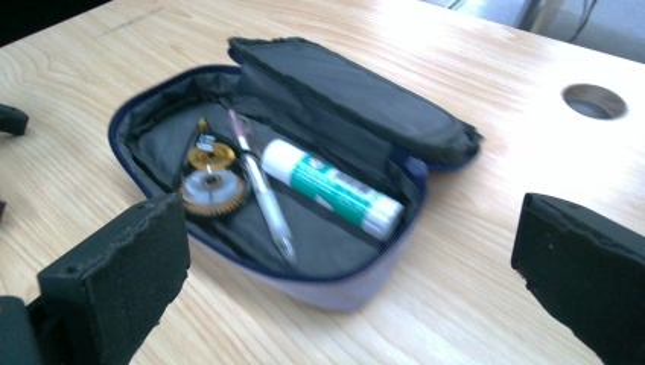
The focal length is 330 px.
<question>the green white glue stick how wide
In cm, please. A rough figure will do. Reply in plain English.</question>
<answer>Edge to edge, the green white glue stick spans 2 centimeters.</answer>
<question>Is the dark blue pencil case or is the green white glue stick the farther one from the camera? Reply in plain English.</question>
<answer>Of the dark blue pencil case and the green white glue stick, the one with the larger depth is the dark blue pencil case.</answer>
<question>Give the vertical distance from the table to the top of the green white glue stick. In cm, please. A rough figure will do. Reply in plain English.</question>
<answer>Measured up from the table, the highest point of the green white glue stick is at 3 centimeters.</answer>
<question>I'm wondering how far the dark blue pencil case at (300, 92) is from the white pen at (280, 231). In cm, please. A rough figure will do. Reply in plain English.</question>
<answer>The actual distance between the white pen at (280, 231) and the dark blue pencil case at (300, 92) is close to 10 centimeters.</answer>
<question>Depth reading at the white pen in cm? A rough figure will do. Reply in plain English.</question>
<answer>The distance from the camera to the white pen is 21 centimeters.</answer>
